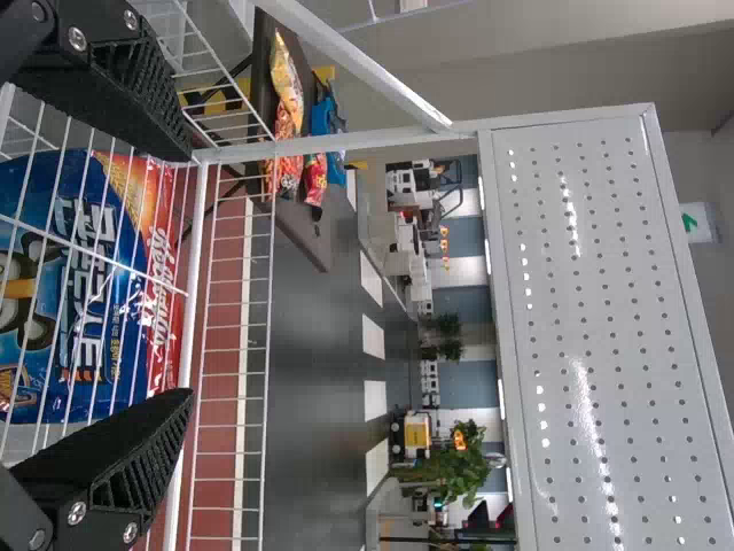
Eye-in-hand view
The camera sees the point at column 546, row 375 at a depth of 0.43 metres.
The distance from the camera to the point at column 661, row 419 is 0.40 metres.
The actual distance between the point at column 107, row 185 and the point at column 336, row 111 is close to 1.51 metres.
